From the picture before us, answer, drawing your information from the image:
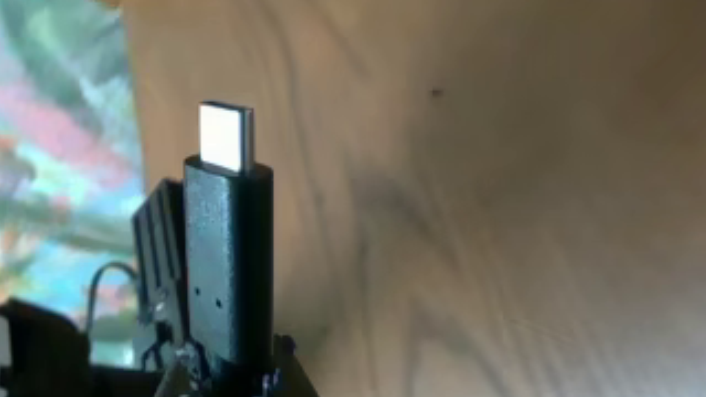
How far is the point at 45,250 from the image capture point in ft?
3.924

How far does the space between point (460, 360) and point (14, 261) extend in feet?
3.446

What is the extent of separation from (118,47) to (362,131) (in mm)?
576

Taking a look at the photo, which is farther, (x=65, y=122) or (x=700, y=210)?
(x=65, y=122)

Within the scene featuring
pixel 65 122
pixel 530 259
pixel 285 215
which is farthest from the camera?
pixel 65 122

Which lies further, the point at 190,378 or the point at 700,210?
the point at 700,210

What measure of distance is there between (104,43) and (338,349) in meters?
0.639

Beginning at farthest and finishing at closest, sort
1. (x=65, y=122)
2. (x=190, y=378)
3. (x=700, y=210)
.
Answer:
1. (x=65, y=122)
2. (x=700, y=210)
3. (x=190, y=378)

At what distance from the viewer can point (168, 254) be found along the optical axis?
552mm

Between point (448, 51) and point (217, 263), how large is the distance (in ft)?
1.166

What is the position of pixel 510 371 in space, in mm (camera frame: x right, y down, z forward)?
(68, 77, 345)

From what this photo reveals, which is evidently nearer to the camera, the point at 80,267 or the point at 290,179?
the point at 290,179

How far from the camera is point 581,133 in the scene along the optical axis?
0.349 meters

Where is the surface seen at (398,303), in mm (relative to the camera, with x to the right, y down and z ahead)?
(22, 56, 403)

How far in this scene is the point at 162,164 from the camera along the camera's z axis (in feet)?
2.128

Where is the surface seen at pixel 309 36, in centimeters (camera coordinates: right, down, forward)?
(-3.2, -11.8, 52.1)

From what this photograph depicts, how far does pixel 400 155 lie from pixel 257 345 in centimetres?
34.8

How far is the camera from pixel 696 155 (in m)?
0.311

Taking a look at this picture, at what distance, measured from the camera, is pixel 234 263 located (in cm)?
8.2

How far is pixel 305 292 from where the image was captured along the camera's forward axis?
0.459 metres

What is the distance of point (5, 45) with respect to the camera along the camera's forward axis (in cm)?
85.6

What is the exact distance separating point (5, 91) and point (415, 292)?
0.749 metres

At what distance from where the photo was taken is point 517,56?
384 mm
